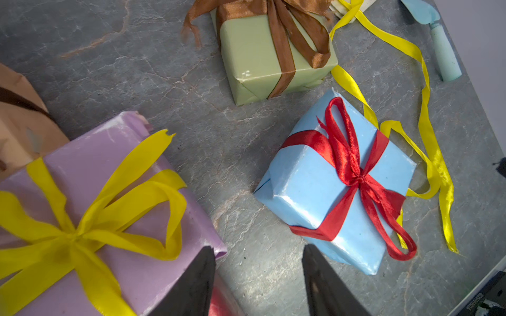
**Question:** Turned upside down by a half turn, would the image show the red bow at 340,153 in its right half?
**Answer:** no

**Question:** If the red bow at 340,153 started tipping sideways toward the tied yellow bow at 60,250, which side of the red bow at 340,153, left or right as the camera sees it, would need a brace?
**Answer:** left

